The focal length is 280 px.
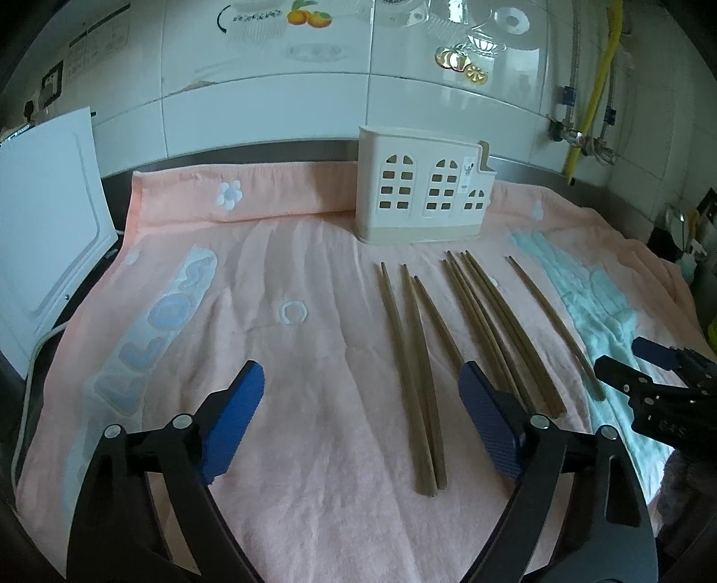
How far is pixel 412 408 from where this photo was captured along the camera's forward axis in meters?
0.183

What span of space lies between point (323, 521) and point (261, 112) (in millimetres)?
475

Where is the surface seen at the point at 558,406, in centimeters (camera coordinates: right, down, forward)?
(16.6, 9.8, 17.5)

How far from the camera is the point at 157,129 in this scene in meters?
0.302

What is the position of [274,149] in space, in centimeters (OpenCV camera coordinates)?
(-13.0, -21.1, 36.1)

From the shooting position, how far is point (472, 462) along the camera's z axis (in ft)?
0.491

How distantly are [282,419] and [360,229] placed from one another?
258 millimetres

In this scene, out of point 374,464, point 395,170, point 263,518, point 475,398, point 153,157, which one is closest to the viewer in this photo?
point 475,398

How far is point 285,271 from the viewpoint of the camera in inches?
11.70

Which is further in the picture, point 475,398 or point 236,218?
point 236,218

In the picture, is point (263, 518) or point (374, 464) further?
point (374, 464)

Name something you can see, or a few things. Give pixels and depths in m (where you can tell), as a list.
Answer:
- white appliance (40, 247)
- white house-shaped utensil holder (421, 197): 0.328 m
- pink towel (291, 381): 0.194 m

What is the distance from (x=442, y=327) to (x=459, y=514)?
0.535ft

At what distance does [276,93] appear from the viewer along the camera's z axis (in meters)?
0.319

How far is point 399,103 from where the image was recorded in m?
0.357

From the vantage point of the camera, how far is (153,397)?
0.537 ft

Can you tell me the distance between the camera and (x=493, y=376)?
0.673 feet

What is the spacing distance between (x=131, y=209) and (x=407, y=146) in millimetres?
417
